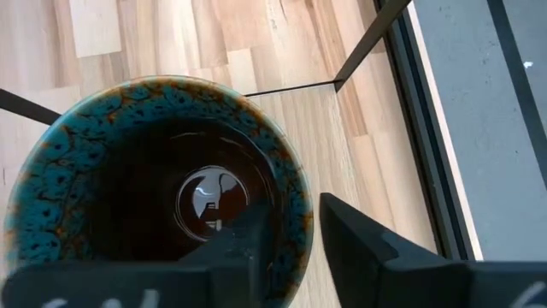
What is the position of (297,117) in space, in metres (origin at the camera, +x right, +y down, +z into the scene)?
(0.021, -0.029, 0.216)

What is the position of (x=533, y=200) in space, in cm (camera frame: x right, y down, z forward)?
(105.5, 18.2, 110.3)

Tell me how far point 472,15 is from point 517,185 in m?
0.742

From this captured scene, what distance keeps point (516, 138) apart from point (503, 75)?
270 millimetres

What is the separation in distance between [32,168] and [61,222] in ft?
0.083

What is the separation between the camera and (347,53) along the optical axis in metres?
0.273

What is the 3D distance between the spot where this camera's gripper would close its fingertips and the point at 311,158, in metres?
0.107

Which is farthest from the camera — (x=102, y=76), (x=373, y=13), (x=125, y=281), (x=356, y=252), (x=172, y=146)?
(x=373, y=13)

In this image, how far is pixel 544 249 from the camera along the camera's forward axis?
3.547 ft

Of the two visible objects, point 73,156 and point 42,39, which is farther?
point 42,39

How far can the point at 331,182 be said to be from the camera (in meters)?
0.212

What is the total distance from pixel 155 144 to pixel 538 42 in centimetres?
168.4

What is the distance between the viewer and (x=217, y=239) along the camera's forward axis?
0.068m

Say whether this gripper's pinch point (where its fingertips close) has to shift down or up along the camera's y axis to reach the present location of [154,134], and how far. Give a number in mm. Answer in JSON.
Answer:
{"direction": "up", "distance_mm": 28}

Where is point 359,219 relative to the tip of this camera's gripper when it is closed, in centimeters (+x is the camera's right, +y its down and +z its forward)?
(1.5, 0.0, -2.9)

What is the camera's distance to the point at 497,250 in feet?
3.514

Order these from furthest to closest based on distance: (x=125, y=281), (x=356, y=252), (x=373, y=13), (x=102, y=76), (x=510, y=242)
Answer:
(x=510, y=242), (x=373, y=13), (x=102, y=76), (x=356, y=252), (x=125, y=281)

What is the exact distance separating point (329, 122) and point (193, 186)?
112mm

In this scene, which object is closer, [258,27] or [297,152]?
[297,152]

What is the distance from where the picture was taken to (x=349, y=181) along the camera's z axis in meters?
0.213

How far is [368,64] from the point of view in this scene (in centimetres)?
27.3

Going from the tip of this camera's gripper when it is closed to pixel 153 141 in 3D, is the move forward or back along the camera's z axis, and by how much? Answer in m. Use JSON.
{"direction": "forward", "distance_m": 0.023}

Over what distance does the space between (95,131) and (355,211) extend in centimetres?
9.6

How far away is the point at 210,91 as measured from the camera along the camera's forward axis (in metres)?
0.095

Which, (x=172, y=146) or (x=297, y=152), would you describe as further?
(x=297, y=152)

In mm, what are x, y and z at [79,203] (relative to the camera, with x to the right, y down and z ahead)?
(-77, 19, 111)

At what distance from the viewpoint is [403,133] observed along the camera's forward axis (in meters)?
0.267
